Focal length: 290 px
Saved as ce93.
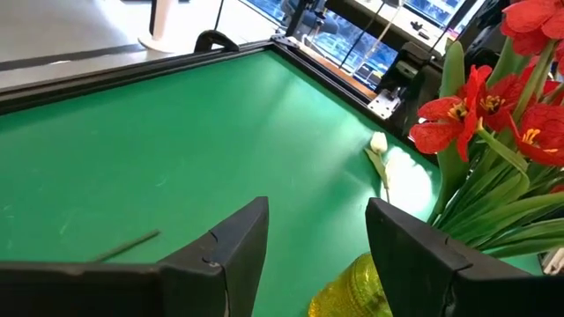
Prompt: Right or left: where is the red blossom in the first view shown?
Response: right

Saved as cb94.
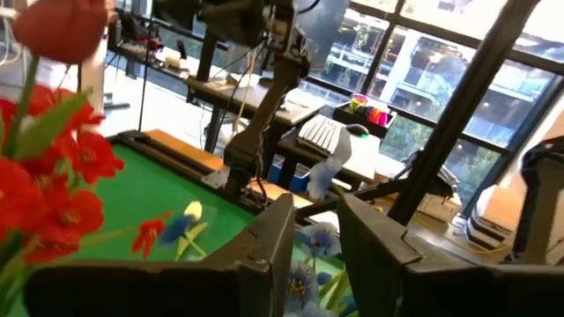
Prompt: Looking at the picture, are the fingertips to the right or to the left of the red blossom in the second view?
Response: right

